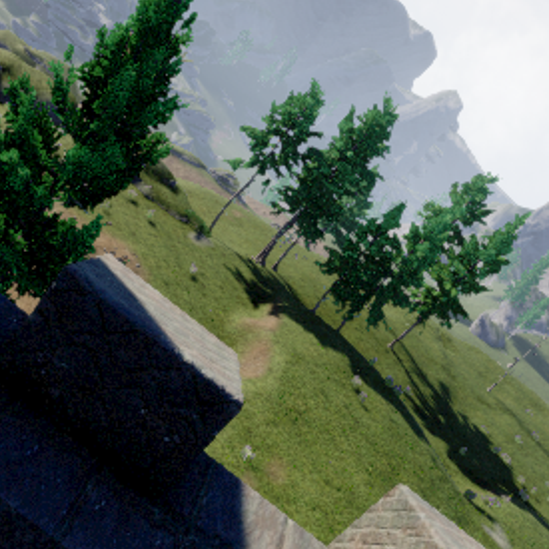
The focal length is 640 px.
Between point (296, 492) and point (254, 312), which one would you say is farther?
point (254, 312)

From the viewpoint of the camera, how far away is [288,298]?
131 ft

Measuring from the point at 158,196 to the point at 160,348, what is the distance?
36440 millimetres

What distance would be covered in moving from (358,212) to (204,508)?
58.3 metres

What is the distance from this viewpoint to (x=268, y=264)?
44.4m

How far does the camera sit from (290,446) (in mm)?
27705

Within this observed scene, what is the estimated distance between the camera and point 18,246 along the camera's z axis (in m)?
10.8

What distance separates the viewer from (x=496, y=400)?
53.5m

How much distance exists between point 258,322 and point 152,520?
30.5 m

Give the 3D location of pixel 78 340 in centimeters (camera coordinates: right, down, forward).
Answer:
(-120, 38, 398)

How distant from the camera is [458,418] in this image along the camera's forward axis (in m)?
46.7

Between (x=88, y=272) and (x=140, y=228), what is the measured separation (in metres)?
32.9

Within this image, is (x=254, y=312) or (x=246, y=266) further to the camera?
(x=246, y=266)

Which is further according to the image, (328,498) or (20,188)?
(328,498)

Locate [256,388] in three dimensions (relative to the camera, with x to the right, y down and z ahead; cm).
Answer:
(-85, 492, 2974)

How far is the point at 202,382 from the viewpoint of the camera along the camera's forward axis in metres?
3.94

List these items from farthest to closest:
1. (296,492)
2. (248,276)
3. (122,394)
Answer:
1. (248,276)
2. (296,492)
3. (122,394)

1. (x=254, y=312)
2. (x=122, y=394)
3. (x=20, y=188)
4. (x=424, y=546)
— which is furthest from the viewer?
(x=254, y=312)

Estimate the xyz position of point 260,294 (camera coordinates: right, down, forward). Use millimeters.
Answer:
(-887, 981, 39045)

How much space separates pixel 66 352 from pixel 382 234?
116ft

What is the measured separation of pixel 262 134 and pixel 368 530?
3569 cm

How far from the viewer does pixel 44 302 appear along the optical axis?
3.92 meters

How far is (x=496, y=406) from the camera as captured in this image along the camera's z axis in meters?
52.6
